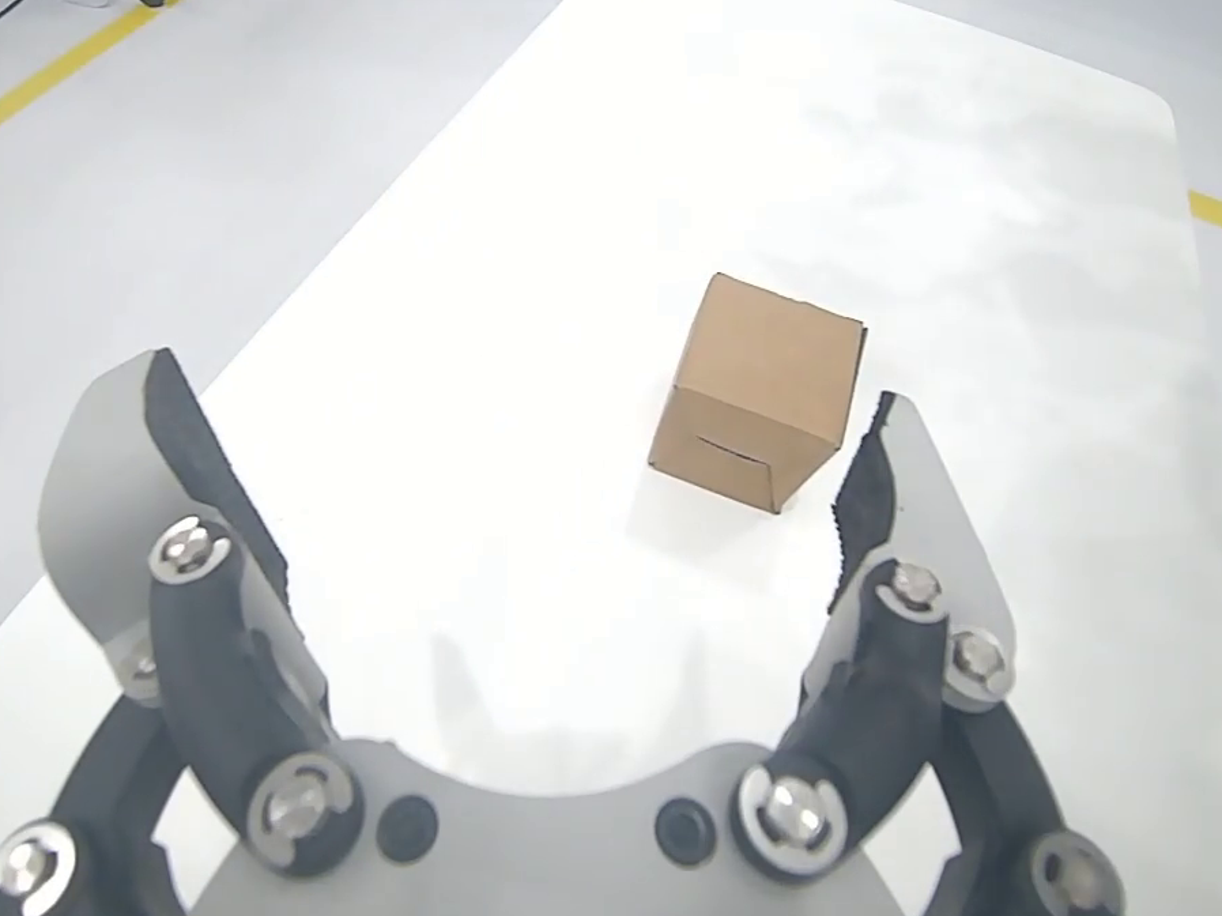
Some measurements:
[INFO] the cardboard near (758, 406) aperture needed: 8.2 centimetres.
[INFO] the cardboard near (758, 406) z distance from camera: 30.3 centimetres.
